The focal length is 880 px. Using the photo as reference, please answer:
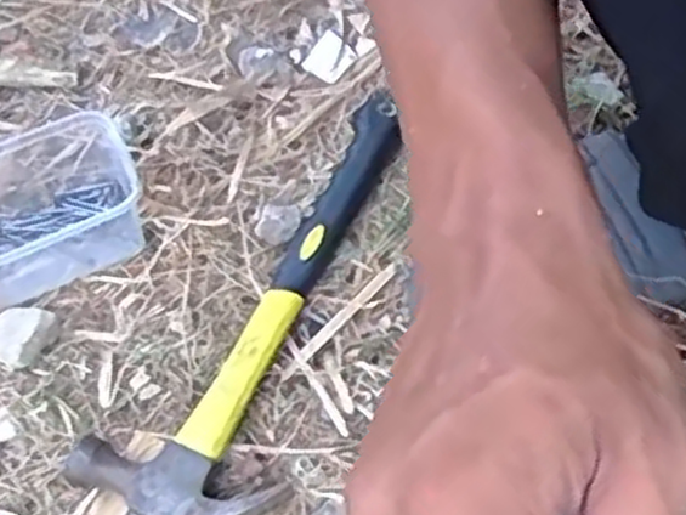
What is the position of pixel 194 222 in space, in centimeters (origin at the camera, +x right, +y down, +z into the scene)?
(-8.0, -1.9, 47.7)

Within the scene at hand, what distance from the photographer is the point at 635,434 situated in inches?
7.11

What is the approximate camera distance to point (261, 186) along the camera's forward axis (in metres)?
0.504

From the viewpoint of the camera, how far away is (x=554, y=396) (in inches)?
7.21

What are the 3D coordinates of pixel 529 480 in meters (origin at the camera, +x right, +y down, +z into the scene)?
(0.038, 0.045, 0.176)

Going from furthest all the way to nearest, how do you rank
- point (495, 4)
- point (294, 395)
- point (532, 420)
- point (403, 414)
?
point (294, 395) > point (495, 4) > point (403, 414) > point (532, 420)

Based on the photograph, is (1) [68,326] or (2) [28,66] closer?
(1) [68,326]

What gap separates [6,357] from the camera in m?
0.446

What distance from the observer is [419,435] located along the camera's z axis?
19.3 centimetres

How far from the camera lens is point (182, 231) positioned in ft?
1.545

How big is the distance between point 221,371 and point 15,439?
0.105 metres

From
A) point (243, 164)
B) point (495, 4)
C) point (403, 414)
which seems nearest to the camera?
point (403, 414)

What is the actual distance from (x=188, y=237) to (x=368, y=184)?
0.335 ft

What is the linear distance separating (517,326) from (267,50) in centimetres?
39.3

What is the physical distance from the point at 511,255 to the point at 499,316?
0.056ft

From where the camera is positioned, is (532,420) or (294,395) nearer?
(532,420)

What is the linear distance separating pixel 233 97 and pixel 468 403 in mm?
383

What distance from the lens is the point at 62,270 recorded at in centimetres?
47.7

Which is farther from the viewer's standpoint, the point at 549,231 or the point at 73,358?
the point at 73,358

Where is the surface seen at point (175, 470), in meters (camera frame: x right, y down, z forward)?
(-0.075, 0.096, 0.396)

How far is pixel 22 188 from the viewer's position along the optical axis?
0.510m

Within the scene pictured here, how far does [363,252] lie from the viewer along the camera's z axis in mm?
474

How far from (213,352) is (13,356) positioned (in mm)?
99
